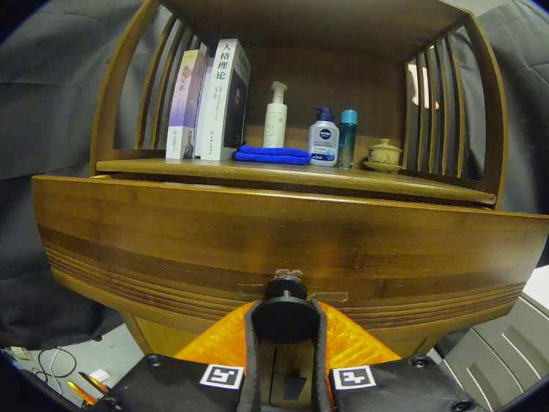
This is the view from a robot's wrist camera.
| farther-by the blue-capped lotion bottle at 324,139 vs the countertop at 419,187 (cm) | 22.4 |
| est. distance the small lidded cup at 384,155 to the blue-capped lotion bottle at 324,139 (cm) | 13.4 |
| the white pump bottle at 275,116 depth (from camera) (cm) | 45.2 |
| depth to the small lidded cup at 384,155 (cm) | 45.2 |
| depth to the folded blue cloth at 272,155 (cm) | 41.4 |
| Distance (the countertop at 419,187, the point at 158,227) (cm) | 24.8 |
| nearer to lens (the point at 495,197 / the point at 138,59) | point at 495,197 |
| distant one of the point at 341,276, the point at 181,133 | point at 181,133 |
